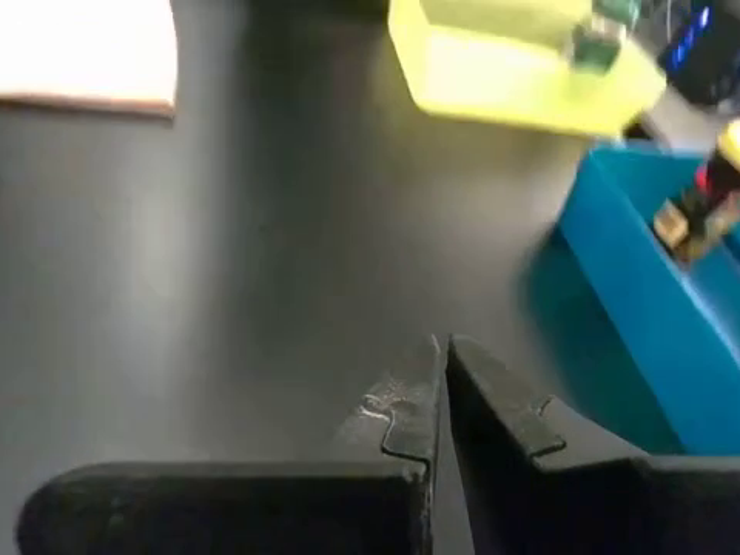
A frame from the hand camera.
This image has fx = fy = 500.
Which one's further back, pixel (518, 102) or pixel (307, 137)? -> Pixel (518, 102).
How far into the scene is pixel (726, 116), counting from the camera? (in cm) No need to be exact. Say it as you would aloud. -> Two hundred eighty-eight centimetres.
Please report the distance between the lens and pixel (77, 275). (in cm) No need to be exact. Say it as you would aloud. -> Twenty-seven centimetres.
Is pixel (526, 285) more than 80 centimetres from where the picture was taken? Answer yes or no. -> No.
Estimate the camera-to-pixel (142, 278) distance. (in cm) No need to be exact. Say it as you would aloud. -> Twenty-eight centimetres.
